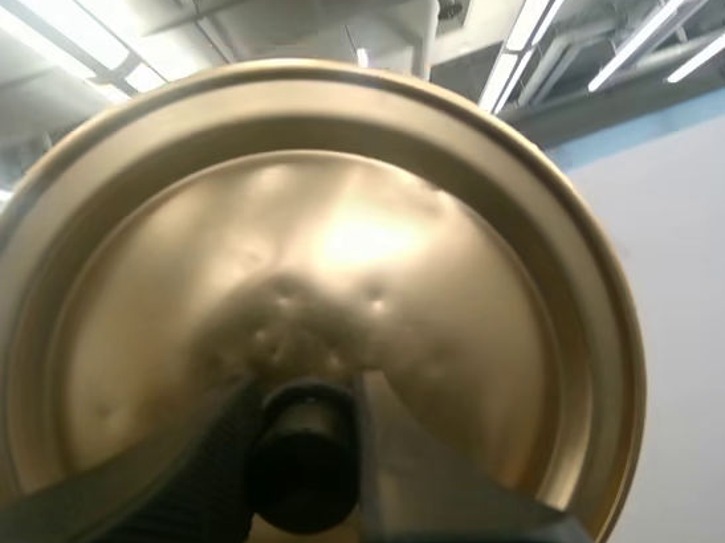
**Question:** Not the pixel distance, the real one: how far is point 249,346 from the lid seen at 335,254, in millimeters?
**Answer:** 33 mm

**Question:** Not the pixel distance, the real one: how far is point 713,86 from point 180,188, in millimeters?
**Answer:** 4737 mm

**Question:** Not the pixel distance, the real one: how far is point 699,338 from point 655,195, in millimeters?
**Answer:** 129 mm

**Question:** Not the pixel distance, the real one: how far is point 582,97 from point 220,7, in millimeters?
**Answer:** 2898 mm

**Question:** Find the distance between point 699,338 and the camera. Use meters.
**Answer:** 0.433 m

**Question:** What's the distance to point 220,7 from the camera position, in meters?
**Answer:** 2.093 m

